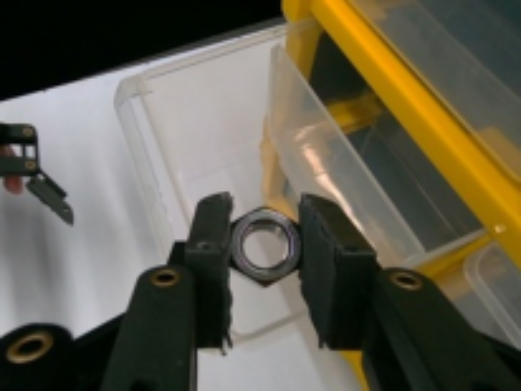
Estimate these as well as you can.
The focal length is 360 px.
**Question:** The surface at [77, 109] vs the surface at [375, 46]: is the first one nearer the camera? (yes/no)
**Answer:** no

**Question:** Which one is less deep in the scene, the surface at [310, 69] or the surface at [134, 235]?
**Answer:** the surface at [310, 69]

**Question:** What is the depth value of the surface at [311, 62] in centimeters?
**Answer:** 18.8 centimetres

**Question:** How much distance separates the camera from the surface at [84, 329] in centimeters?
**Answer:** 27.9 centimetres

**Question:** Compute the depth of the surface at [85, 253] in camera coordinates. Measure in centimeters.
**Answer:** 31.0 centimetres

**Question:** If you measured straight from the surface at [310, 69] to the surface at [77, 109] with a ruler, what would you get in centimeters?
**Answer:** 30.5 centimetres

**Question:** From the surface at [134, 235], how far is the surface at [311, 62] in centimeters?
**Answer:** 22.4 centimetres

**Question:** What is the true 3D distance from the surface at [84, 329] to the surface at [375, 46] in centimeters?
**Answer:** 29.0 centimetres

